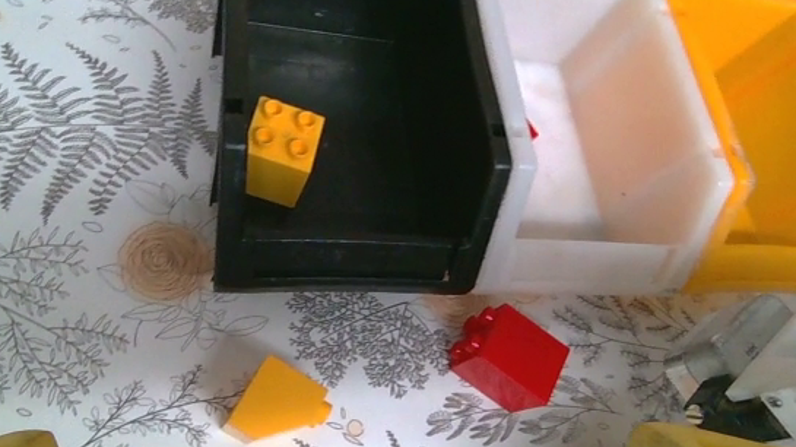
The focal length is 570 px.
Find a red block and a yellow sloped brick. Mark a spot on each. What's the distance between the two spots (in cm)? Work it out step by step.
Red block: pixel (509, 355), depth: about 25.7 cm
Yellow sloped brick: pixel (278, 400), depth: about 22.4 cm
Difference in the image plane: about 10.2 cm
Depth difference = 25.7 - 22.4 = 3.3 cm
Total distance = sqrt(difference in the image plane^2 + depth difference^2) = sqrt(10.2^2 + 3.3^2) = 10.7 cm
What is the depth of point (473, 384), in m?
0.279
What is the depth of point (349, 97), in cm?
32.5
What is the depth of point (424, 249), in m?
0.253
